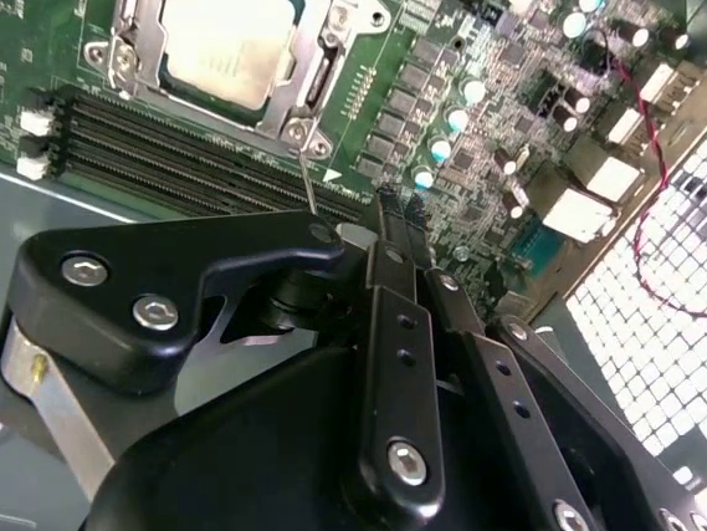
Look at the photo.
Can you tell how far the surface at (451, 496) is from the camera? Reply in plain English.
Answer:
Depth: 7.0 cm.
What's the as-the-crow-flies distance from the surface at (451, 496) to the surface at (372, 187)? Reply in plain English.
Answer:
About 16.4 cm, straight-line.
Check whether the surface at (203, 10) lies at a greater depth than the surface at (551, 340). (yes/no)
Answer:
No
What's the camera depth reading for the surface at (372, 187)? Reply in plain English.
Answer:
It's about 21.9 cm away.
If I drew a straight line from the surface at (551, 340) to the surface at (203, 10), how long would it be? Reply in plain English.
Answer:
It's about 18.5 cm.
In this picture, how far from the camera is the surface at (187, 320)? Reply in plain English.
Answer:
It's roughly 7.3 cm from the lens.
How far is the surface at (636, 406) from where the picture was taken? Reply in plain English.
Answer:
It's 15.8 cm away.
